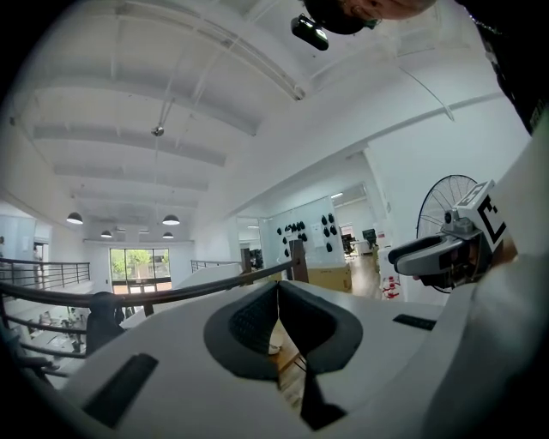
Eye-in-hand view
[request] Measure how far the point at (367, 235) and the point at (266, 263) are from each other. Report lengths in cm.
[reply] 476.5
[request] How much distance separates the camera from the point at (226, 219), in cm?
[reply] 364.0
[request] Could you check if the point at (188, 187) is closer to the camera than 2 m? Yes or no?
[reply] no
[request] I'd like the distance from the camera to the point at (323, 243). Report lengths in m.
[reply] 3.396
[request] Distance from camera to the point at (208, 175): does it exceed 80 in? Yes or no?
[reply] yes
